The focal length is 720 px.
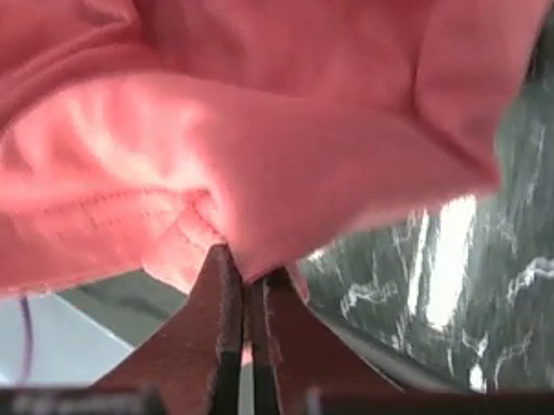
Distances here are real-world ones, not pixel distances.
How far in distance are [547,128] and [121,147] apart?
0.114 meters

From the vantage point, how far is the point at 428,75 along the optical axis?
18.1 centimetres

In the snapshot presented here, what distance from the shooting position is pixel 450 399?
35mm

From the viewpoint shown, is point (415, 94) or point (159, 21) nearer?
point (415, 94)

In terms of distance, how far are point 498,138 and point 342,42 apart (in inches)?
2.11

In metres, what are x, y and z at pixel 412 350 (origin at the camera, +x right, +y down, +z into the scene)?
(0.056, 0.058, 0.300)

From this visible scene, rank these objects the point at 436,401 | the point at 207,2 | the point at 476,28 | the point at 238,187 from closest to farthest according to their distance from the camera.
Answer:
the point at 436,401 < the point at 238,187 < the point at 476,28 < the point at 207,2

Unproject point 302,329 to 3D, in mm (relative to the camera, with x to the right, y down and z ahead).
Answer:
(3, 16, 98)

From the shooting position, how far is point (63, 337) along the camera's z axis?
607 millimetres

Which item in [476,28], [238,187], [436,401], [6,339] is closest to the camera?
[436,401]

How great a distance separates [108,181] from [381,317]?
0.519ft

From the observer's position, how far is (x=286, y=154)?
0.154 meters

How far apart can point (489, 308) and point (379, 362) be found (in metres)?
0.080

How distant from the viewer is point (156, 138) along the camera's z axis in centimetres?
16.4

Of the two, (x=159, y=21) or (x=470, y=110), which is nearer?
(x=470, y=110)

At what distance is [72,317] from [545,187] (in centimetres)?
43.3

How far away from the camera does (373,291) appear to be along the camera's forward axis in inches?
11.49

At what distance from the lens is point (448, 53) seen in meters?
0.178

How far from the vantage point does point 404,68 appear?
0.187m

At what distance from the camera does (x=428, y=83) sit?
18.2 centimetres

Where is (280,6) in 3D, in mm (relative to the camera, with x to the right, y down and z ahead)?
(1, -57, 200)

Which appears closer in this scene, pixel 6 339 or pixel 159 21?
pixel 159 21

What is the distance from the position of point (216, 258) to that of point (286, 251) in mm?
15
